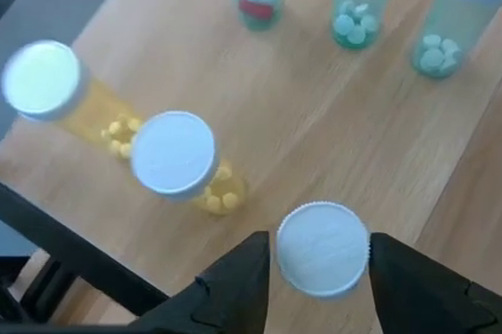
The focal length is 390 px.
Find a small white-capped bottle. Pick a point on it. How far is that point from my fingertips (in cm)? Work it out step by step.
Where the fingertips would meet: pixel (327, 251), depth ≈ 11.0 cm
Small white-capped bottle: pixel (179, 167), depth ≈ 11.4 cm
Ahead = object depth − fingertip depth = 11.4 − 11.0 = 0.4 cm
Right of the fingertips ≈ -4.3 cm
Down from the fingertips ≈ -2.4 cm
Straight-line distance = √(ahead² + right² + down²) = √(0.4² + (-4.3)² + (-2.4)²) = 4.9 cm
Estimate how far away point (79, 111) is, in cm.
13.3
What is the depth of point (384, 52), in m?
0.182
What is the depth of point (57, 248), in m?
0.140
